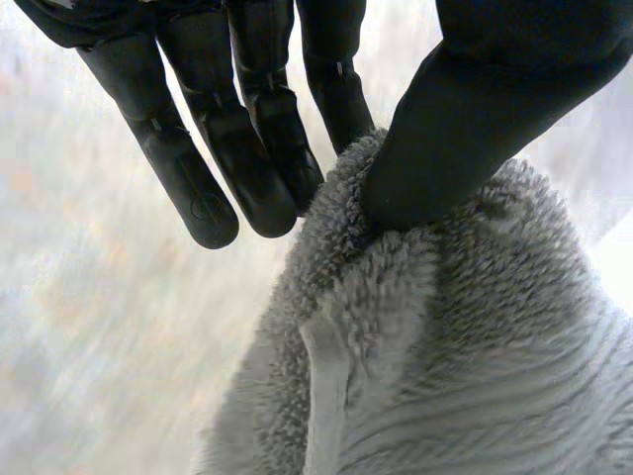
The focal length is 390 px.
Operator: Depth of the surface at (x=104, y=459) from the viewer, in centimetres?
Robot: 46.5 cm.
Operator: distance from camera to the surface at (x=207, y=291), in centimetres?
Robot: 53.0 cm.
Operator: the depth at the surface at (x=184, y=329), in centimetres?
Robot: 51.4 cm.
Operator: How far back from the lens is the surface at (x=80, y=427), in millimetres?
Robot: 466 mm.
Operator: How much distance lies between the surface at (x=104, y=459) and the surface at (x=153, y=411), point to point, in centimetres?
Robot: 7.4 cm.
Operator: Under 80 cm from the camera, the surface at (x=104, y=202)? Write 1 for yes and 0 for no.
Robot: 1
